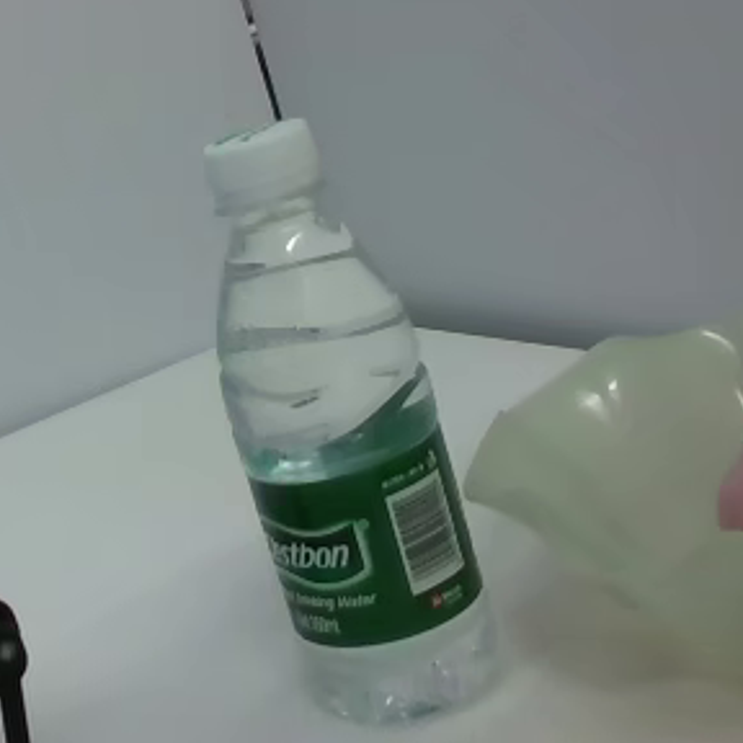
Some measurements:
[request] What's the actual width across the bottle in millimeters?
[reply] around 58 millimeters
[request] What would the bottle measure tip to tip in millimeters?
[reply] around 177 millimeters
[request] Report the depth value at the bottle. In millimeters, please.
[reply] around 438 millimeters
